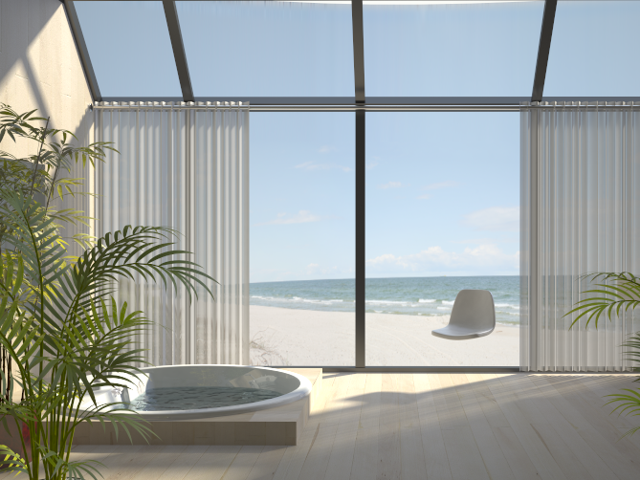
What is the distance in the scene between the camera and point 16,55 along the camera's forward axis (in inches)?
212

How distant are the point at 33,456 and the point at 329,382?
11.0 ft

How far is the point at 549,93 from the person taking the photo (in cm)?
1621

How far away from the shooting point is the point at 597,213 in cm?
632

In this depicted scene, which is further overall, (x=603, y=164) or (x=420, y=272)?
(x=420, y=272)

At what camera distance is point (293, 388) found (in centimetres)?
560

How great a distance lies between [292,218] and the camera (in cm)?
1680

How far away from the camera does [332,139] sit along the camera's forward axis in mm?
16832

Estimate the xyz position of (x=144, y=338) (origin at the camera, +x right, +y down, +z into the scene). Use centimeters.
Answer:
(-135, 76, 670)

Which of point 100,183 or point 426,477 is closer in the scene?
point 426,477

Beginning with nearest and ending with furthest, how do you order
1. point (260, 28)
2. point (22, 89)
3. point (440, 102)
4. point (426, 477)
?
point (426, 477) < point (22, 89) < point (440, 102) < point (260, 28)

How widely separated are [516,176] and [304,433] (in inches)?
495

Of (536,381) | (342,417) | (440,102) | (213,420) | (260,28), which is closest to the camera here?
(213,420)

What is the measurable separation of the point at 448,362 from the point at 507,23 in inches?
269

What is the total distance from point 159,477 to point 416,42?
1398 cm

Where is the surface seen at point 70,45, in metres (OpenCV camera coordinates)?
(-1.79, -1.41, 6.25)

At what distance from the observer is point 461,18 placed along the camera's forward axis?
16590mm

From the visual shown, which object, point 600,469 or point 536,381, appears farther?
point 536,381

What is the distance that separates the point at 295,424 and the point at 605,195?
10.6 ft

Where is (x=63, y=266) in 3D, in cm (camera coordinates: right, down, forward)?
(-124, 13, 423)

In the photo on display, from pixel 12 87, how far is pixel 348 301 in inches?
473

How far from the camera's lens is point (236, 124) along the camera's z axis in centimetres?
660

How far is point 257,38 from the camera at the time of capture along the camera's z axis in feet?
54.5
